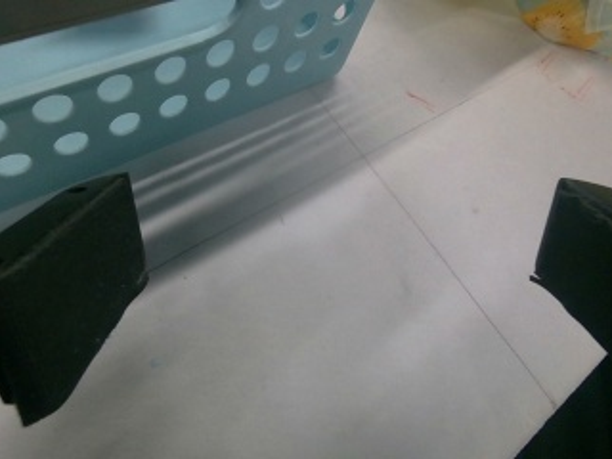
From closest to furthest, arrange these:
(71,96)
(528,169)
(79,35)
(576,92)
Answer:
(71,96)
(79,35)
(528,169)
(576,92)

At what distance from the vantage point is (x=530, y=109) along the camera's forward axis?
18.8cm

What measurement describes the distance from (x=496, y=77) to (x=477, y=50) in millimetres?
17

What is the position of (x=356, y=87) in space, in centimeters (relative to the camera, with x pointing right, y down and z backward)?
(2.1, -5.9, -17.2)

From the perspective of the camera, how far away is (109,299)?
2.98 inches

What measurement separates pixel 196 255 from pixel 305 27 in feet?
0.26

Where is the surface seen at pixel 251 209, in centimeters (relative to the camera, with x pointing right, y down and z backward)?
(-1.8, -0.7, -14.1)

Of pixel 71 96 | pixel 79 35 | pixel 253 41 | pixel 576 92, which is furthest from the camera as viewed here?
pixel 576 92

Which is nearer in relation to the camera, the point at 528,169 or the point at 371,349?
the point at 371,349

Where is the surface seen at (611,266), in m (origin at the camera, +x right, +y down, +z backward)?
(0.052, 0.006, -0.069)

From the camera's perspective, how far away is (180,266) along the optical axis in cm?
12.8

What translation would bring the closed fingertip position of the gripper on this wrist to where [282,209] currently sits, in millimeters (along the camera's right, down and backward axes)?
(-14, -2, -35)

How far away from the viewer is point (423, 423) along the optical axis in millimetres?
123

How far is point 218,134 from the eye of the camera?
150mm

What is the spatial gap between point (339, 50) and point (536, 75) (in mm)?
109

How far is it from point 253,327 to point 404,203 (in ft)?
0.23

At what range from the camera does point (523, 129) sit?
0.18m

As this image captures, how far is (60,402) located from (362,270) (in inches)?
3.75

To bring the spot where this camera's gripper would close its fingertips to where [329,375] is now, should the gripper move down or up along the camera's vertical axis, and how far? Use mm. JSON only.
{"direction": "down", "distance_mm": 48}

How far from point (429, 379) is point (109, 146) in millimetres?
121

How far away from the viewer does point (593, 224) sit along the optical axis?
0.07 meters

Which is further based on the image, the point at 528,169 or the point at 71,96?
the point at 528,169

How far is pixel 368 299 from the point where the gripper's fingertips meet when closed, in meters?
0.04

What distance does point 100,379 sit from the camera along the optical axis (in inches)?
4.40

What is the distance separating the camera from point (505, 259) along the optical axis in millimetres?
153

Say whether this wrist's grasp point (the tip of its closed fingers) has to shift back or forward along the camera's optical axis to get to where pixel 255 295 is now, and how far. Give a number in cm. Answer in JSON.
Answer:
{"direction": "forward", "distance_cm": 2.2}

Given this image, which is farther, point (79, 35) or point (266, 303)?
point (79, 35)
